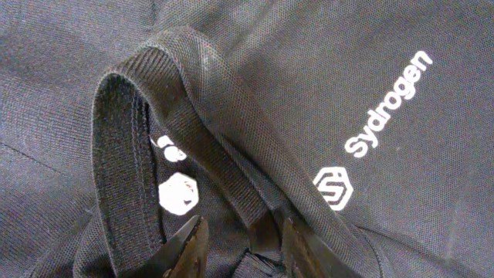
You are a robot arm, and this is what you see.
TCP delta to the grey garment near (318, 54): 38 mm to the right, 57 mm up and 64 mm forward
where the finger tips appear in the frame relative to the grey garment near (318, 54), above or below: below
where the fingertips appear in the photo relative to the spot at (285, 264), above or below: above
